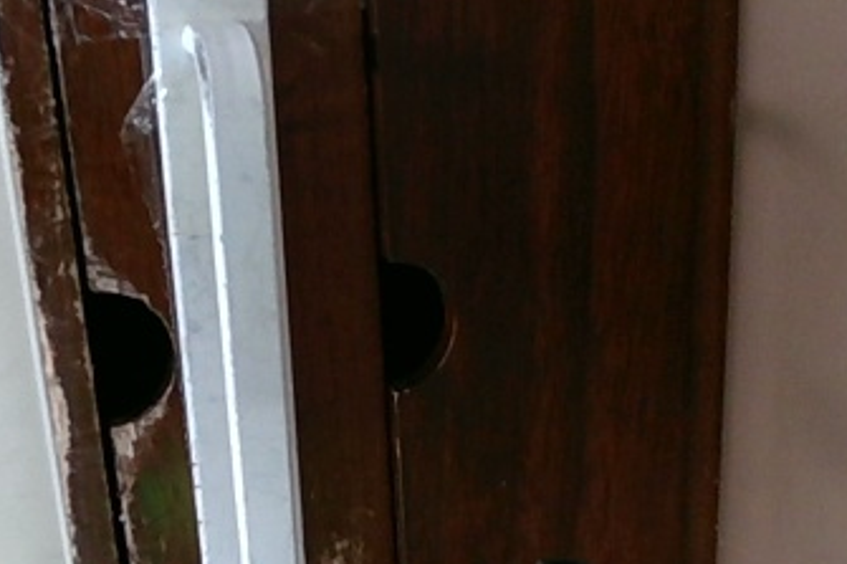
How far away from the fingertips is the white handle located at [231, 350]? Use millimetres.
76

